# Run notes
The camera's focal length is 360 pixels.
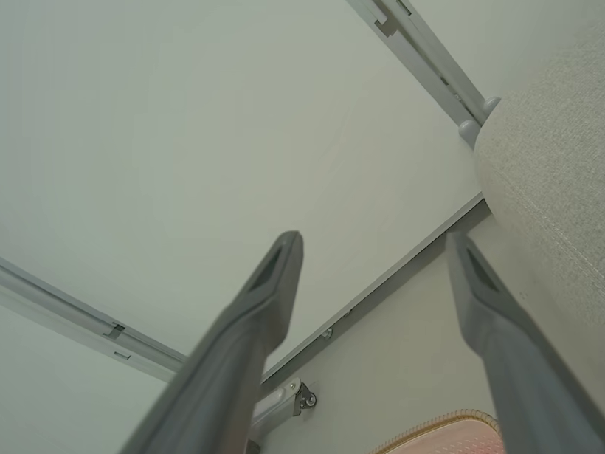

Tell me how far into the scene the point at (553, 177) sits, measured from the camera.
I'd estimate 28.2 cm.
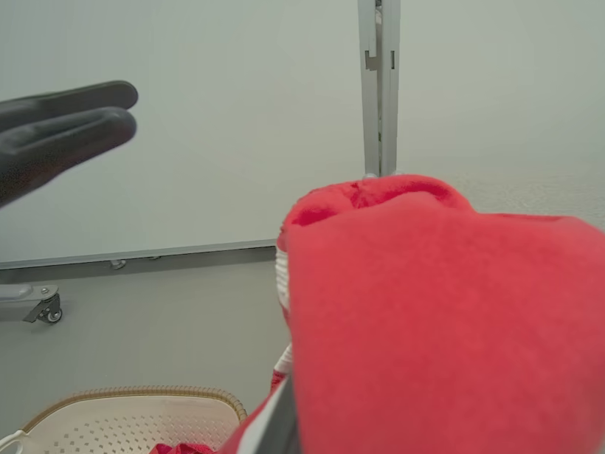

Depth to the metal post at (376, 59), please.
The metal post at (376, 59) sits about 70.3 cm away.
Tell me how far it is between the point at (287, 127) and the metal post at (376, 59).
Around 23.2 cm.
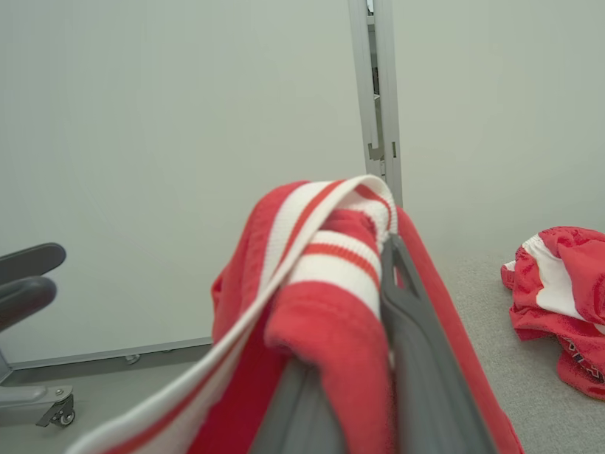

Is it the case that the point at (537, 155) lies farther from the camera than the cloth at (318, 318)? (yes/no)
yes
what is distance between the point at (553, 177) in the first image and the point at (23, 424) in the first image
The distance is about 98.0 cm.
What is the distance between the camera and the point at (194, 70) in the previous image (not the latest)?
About 73.8 cm.
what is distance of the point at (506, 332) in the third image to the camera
The camera is 35.1 cm from the point at (506, 332) in the third image.
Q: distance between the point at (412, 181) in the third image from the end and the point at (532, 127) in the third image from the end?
I'd say 44.3 cm.
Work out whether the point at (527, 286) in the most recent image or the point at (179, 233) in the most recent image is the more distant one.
The point at (179, 233) in the most recent image is the more distant one.
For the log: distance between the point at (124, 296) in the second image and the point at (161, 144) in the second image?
38.7 cm or so.
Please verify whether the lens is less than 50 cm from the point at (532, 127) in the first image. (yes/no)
yes
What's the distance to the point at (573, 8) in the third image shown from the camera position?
Roughly 63.4 cm from the viewpoint.
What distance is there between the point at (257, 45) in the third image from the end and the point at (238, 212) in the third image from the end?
About 35.7 cm.
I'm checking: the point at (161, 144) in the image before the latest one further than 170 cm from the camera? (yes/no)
no
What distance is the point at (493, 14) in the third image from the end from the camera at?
Somewhere near 59.5 cm.
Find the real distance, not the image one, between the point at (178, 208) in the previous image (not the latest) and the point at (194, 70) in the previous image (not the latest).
Straight line: 31.6 cm.
